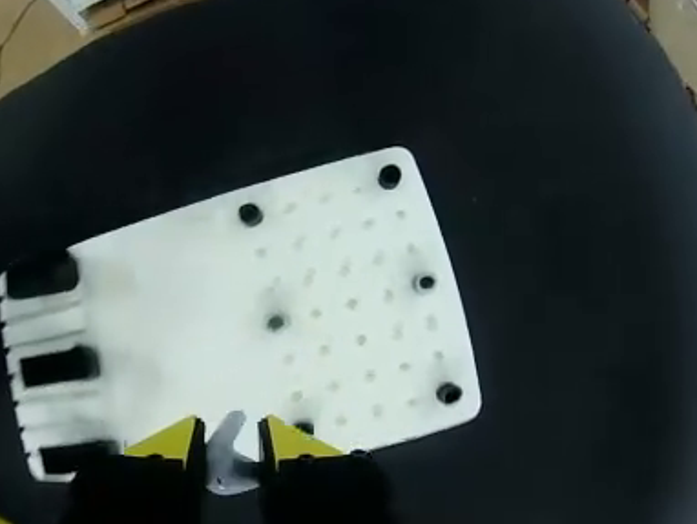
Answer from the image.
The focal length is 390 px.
Find the distance between point (389, 296) and the camera. Answer: 20.5 cm.
Find the distance between point (30, 225) and the camera. Answer: 20.7 cm.
Find the distance between point (72, 313) and the camera. Answer: 19.3 cm.
Find the distance between point (46, 108) and the camera. Answer: 22.4 cm.
Find the distance between point (79, 415) and the camera. Answer: 18.3 cm.
Find the distance between point (422, 249) and the camera. Answer: 20.9 cm.
Let me know whether point (468, 510) is farther from the camera than 9 cm. Answer: Yep.
